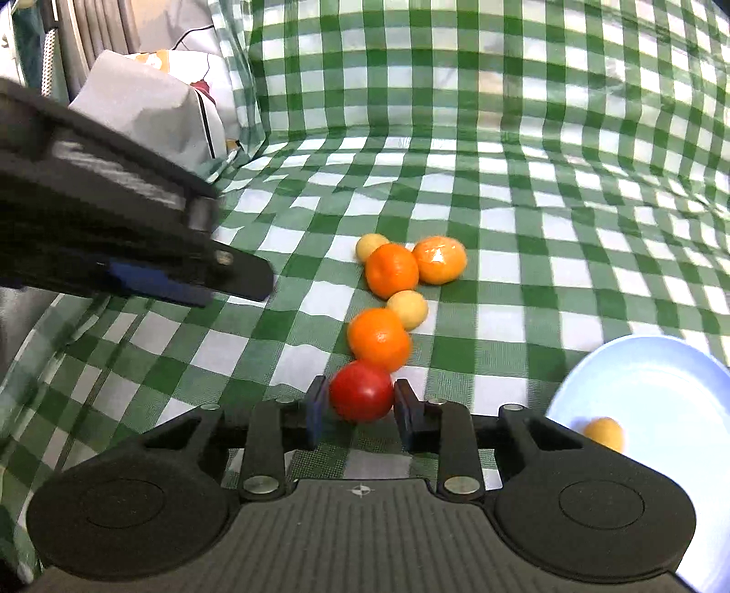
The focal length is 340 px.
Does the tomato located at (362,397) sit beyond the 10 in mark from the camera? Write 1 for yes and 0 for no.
0

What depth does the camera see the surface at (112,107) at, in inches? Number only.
9.7

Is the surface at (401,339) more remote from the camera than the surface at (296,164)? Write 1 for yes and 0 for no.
0

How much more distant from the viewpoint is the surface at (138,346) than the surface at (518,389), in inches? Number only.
1.3

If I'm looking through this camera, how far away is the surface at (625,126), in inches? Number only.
12.7

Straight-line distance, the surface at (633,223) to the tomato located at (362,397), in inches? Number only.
13.4

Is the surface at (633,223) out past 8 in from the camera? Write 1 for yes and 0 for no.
1

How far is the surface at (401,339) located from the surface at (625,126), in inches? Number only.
18.3

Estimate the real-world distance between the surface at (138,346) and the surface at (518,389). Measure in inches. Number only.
10.3

